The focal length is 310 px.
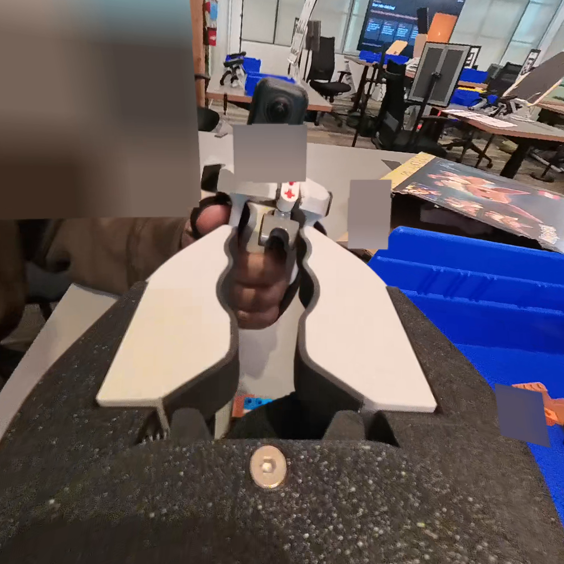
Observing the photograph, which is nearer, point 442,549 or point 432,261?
point 442,549

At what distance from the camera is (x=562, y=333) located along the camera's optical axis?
30.3cm

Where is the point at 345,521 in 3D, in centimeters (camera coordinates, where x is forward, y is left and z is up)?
(4.9, -0.9, -3.4)

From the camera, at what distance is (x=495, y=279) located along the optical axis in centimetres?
25.1

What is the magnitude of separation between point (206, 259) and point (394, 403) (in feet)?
0.225

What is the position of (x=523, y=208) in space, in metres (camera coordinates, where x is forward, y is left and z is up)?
(0.480, -0.365, 0.115)

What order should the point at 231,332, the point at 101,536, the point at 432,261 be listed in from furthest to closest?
1. the point at 432,261
2. the point at 231,332
3. the point at 101,536

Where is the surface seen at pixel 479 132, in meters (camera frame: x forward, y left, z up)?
(4.225, -2.715, 2.084)

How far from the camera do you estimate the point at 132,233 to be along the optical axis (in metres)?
0.298

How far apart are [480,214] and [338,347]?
1.483ft

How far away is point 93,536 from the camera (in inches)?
1.77

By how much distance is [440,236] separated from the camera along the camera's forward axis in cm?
22.5

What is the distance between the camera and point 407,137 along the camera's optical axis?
7.915ft

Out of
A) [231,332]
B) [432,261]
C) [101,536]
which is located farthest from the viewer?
[432,261]

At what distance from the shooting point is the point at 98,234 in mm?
304

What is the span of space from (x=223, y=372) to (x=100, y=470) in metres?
0.028

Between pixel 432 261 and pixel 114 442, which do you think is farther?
pixel 432 261

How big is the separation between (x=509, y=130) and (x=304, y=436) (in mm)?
2537

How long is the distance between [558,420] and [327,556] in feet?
0.956

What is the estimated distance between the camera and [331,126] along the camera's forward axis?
4.435 metres

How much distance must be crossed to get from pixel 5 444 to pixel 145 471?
1.10 inches

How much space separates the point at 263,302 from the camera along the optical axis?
224mm
